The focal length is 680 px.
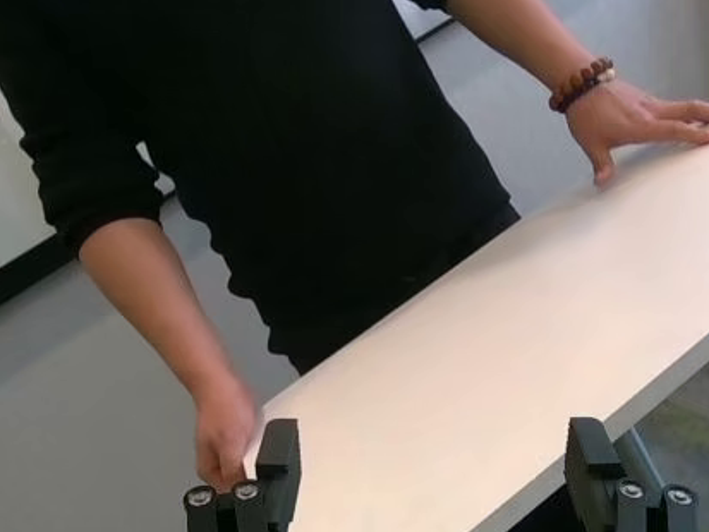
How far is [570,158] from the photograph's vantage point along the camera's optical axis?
1.56 metres

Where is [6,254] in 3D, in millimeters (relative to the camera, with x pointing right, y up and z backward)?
(-628, 20, -1246)

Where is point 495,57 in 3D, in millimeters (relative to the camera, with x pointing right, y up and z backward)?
(314, 463, -1480)

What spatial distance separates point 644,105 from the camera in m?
0.70

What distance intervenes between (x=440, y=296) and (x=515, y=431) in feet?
1.04

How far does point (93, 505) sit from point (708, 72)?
173.5 cm

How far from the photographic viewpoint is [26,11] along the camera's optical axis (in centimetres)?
67.0

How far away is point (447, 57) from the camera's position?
1450mm

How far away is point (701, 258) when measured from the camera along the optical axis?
0.48 metres

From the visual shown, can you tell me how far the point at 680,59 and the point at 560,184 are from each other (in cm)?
46.0

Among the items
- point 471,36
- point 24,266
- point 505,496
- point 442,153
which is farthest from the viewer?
point 471,36

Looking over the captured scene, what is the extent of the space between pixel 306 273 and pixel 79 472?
818 millimetres

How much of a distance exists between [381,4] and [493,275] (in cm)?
33.5

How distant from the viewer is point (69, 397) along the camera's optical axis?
1320 mm

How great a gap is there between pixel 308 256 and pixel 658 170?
1.313ft

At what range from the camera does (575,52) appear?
28.99 inches

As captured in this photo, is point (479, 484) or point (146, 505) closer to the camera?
point (479, 484)

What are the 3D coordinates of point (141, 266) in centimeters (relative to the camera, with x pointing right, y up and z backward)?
(-21.7, -0.1, -70.2)

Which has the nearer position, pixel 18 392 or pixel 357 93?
pixel 357 93

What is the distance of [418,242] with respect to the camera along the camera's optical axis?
81.3 cm

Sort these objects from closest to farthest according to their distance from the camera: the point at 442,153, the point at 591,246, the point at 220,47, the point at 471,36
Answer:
the point at 591,246 < the point at 220,47 < the point at 442,153 < the point at 471,36

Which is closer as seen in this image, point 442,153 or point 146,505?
point 442,153

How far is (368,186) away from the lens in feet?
2.55
